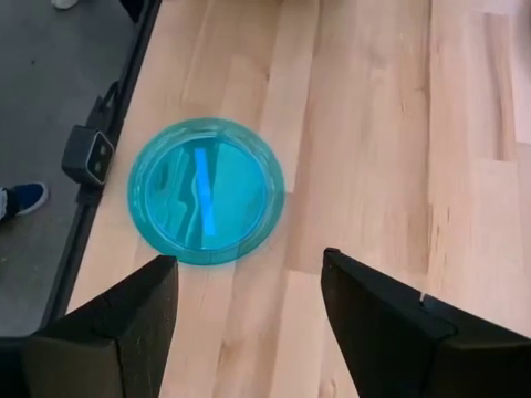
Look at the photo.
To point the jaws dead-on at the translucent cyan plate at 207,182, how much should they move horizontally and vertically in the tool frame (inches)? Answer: Go 1.0 inches left and 2.4 inches down.
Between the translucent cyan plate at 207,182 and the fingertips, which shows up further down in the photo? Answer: The fingertips are further down in the photo.
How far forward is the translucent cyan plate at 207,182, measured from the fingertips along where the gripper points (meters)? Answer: Around 0.269 meters to go.
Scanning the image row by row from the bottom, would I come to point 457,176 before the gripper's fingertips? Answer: No.
